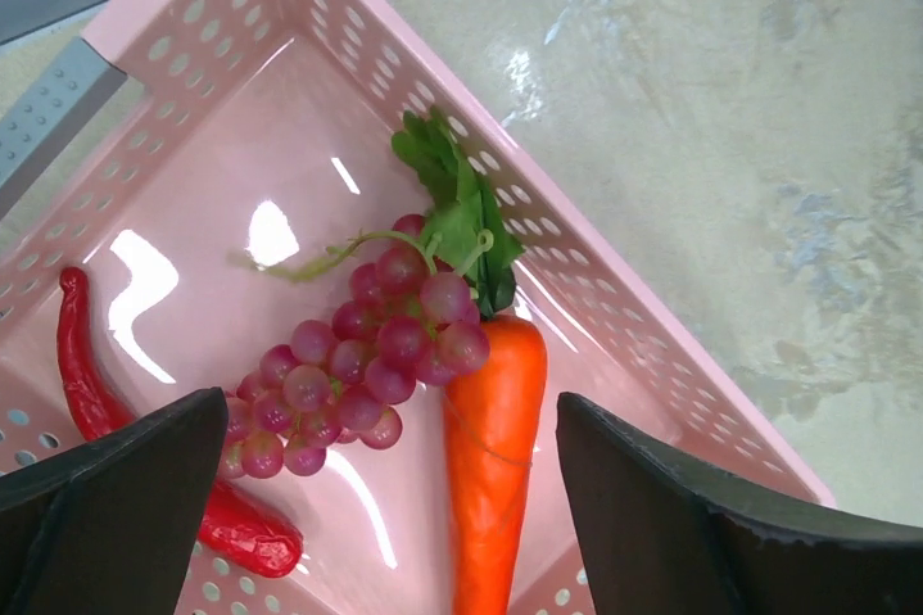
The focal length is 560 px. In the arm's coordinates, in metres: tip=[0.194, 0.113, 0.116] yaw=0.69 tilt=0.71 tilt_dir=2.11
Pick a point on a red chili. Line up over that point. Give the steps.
Red chili: pixel (244, 529)
Spot straight below the gripper: (376, 357)
Gap right in the image ≈ -0.053 m
Gap up in the image ≈ -0.080 m
Image right, in the arm's axes = (cos(yaw), sin(yaw)) = (cos(0.69), sin(0.69)) = (0.771, 0.637)
Image up, in the arm's axes = (-sin(yaw), cos(yaw)) = (-0.637, 0.771)
Move = gap right × image right + gap up × image up = -0.053 × (0.771, 0.637) + (-0.080) × (-0.637, 0.771) = (0.010, -0.095) m
Goal = tip + move = (0.194, 0.113) + (0.010, -0.095) = (0.204, 0.018) m
Length of the move = √(0.010² + (-0.095)²) = 0.096 m
Lined up to begin with (within 0.02 m)? 0.096 ≥ 0.02, so no
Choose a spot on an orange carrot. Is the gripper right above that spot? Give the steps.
Orange carrot: pixel (494, 397)
Spot straight below the gripper: (376, 357)
Gap right in the image ≈ 0.047 m
Gap up in the image ≈ -0.020 m
Image right, in the arm's axes = (cos(yaw), sin(yaw)) = (cos(0.69), sin(0.69)) = (0.771, 0.637)
Image up, in the arm's axes = (-sin(yaw), cos(yaw)) = (-0.637, 0.771)
Move = gap right × image right + gap up × image up = 0.047 × (0.771, 0.637) + (-0.020) × (-0.637, 0.771) = (0.049, 0.015) m
Goal = tip + move = (0.194, 0.113) + (0.049, 0.015) = (0.243, 0.128) m
Length of the move = √(0.049² + 0.015²) = 0.051 m
Lined up (within 0.02 m)? 0.051 ≥ 0.02, so no
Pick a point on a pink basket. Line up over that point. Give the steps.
Pink basket: pixel (248, 163)
Spot straight below the gripper: (376, 357)
Gap right in the image ≈ -0.051 m
Gap up in the image ≈ 0.073 m
Image right, in the arm's axes = (cos(yaw), sin(yaw)) = (cos(0.69), sin(0.69)) = (0.771, 0.637)
Image up, in the arm's axes = (-sin(yaw), cos(yaw)) = (-0.637, 0.771)
Move = gap right × image right + gap up × image up = -0.051 × (0.771, 0.637) + 0.073 × (-0.637, 0.771) = (-0.086, 0.024) m
Goal = tip + move = (0.194, 0.113) + (-0.086, 0.024) = (0.108, 0.137) m
Length of the move = √((-0.086)² + 0.024²) = 0.089 m
Lined up to begin with (within 0.02 m)? 0.089 ≥ 0.02, so no
